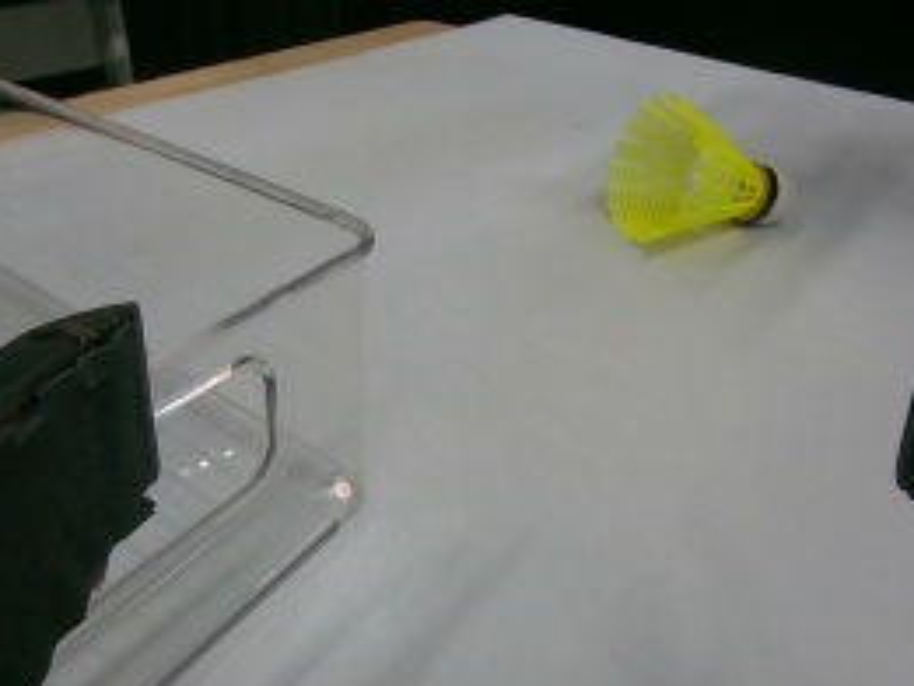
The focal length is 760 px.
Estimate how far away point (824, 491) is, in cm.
21.1
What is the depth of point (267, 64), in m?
0.562
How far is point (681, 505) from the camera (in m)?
0.203
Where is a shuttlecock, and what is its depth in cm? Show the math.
Position in the image: (684, 173)
Endpoints: (635, 239), (727, 133)
Apparent size = √((727 - 635)² + (239 - 133)²) = 140 px
Actual size ≈ 6.1 cm
Distance = focal length · actual size / apparent size = 760 · 6.1 / 140 = 33.1 cm
